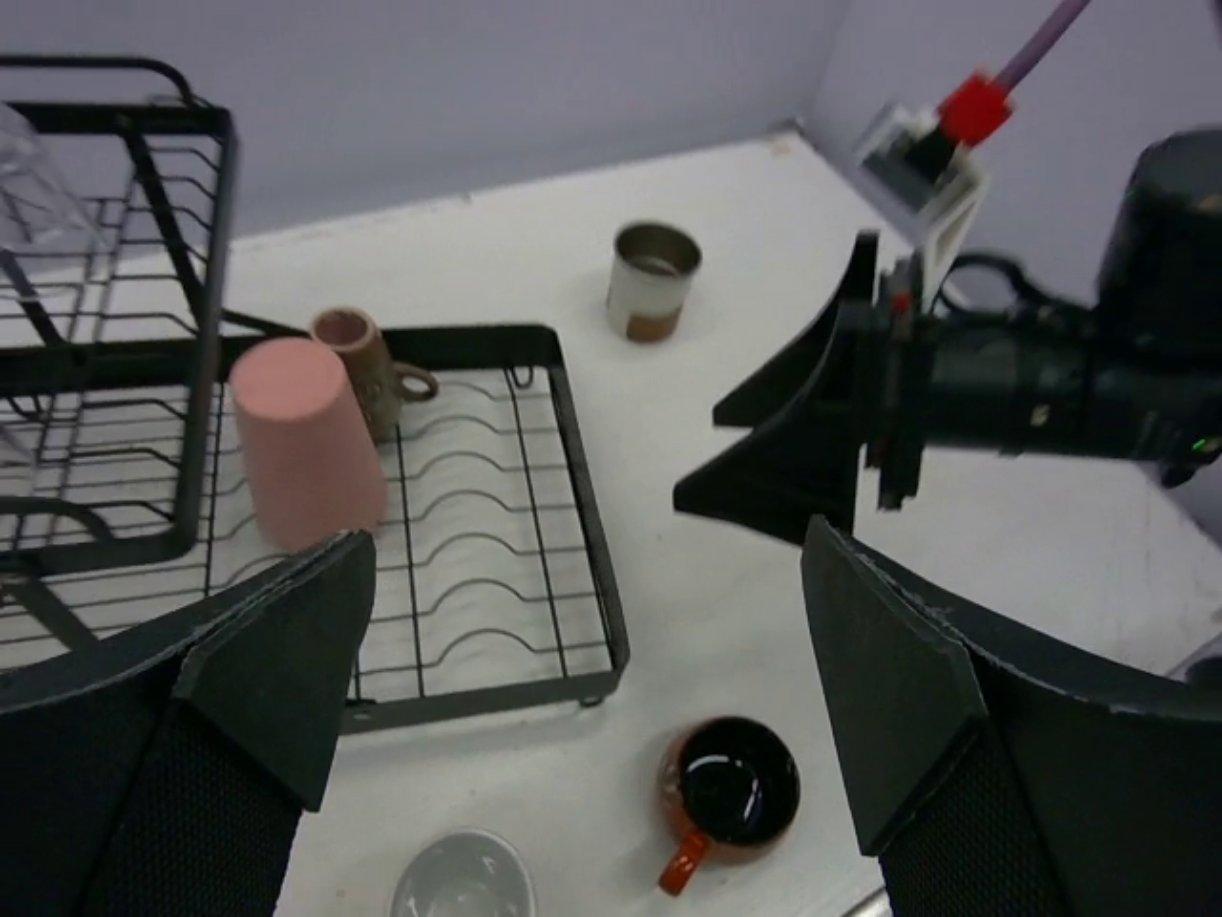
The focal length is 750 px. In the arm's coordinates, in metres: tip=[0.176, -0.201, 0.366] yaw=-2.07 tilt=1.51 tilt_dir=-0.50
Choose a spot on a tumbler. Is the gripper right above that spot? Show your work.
Tumbler: at (306, 444)
Going straight down, the gripper lands at: (516, 859)
Offset right in the image ≈ -0.133 m
Offset up in the image ≈ 0.188 m
Image right, in the arm's axes = (cos(yaw), sin(yaw)) = (cos(-2.07), sin(-2.07)) = (-0.479, -0.878)
Image up, in the arm's axes = (-sin(yaw), cos(yaw)) = (0.878, -0.479)
Move = offset right × image right + offset up × image up = -0.133 × (-0.479, -0.878) + 0.188 × (0.878, -0.479) = (0.229, 0.027) m
New position = tip + move = (0.176, -0.201) + (0.229, 0.027) = (0.405, -0.174) m
Distance to move = √(0.229² + 0.027²) = 0.231 m
Lined up (within 0.02 m)? 0.231 ≥ 0.02, so no
